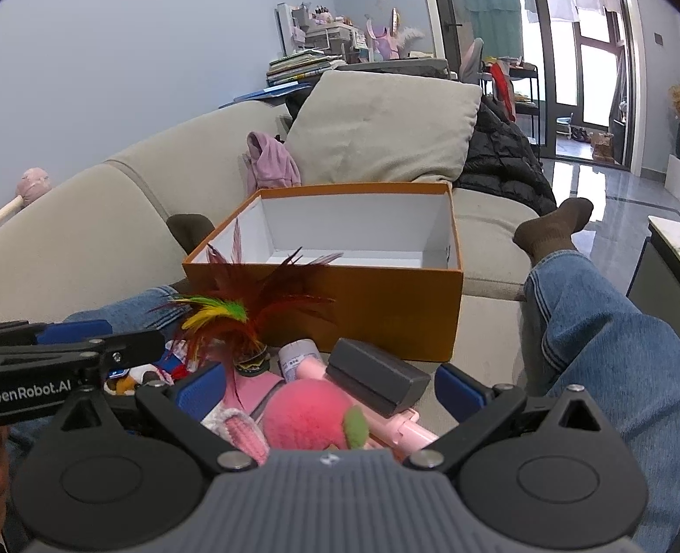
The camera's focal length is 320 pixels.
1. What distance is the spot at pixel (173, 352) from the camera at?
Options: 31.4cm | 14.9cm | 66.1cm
31.4cm
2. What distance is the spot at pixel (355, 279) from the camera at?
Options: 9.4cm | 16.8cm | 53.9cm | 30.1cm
30.1cm
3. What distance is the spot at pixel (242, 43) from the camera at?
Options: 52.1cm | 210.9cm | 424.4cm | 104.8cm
104.8cm
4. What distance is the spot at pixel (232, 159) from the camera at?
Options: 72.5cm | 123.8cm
72.5cm
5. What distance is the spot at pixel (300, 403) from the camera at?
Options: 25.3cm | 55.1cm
25.3cm
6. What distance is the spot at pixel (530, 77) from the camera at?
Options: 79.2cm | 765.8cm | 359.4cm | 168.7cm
168.7cm
